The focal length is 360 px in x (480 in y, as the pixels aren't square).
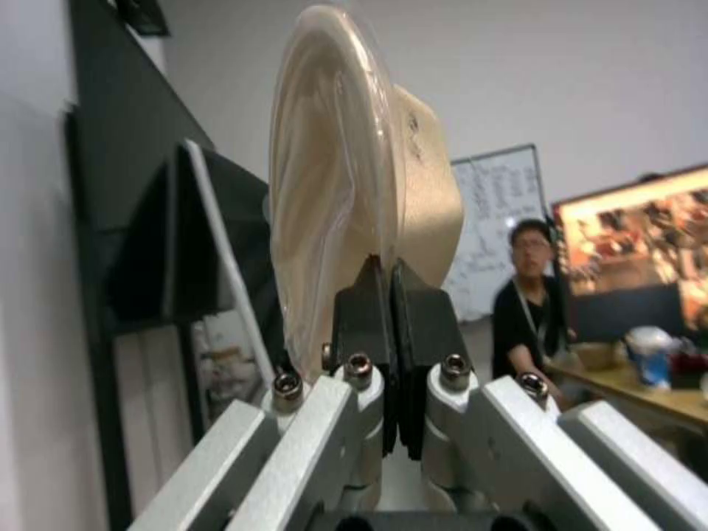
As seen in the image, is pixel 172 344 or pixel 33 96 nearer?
pixel 33 96

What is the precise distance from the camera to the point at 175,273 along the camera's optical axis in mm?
997

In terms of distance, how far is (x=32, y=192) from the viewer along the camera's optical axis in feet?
2.489

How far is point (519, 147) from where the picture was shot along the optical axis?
251.4cm

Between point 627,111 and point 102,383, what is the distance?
10.356ft

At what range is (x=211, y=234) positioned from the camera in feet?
4.154

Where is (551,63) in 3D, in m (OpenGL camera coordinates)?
(1.384, 1.071, -2.512)

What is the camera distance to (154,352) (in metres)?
1.089

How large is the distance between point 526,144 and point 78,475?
2.696 metres

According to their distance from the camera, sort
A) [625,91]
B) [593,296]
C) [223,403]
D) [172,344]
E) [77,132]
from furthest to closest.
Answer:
[625,91] > [223,403] > [172,344] > [593,296] > [77,132]

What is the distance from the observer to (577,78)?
250.1 centimetres

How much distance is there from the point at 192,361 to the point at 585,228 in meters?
1.329

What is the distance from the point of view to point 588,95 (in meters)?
2.496

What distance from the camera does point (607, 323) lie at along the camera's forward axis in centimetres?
98.6

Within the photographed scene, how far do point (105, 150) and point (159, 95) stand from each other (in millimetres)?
322

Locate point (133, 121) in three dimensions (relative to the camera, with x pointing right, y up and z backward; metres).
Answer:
(-0.553, 0.269, -0.885)

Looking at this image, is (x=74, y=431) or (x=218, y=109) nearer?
(x=74, y=431)

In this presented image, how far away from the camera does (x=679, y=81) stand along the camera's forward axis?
8.095ft

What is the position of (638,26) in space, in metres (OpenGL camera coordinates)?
(1.983, 1.252, -2.489)

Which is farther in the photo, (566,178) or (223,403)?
(566,178)

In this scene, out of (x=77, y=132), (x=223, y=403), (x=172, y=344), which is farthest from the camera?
(x=223, y=403)

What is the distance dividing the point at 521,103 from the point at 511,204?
54.1 centimetres

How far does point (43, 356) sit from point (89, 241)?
0.687ft
